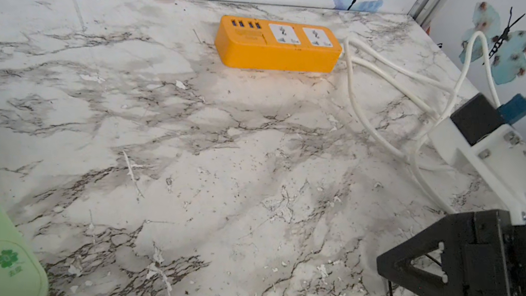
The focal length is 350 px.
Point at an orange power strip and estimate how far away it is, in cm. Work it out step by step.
Pixel: (256, 42)
Edge pixels: (275, 69), (281, 21)
Span in the image = sqrt((281 - 275)**2 + (69 - 21)**2) = 48 px
Real span ~ 5.7 cm
Distance = focal length * real span / span in the image = 350 * 5.7 / 48 = 41.6 cm
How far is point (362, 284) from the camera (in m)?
0.30
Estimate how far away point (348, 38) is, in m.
0.50
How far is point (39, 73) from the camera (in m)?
0.31
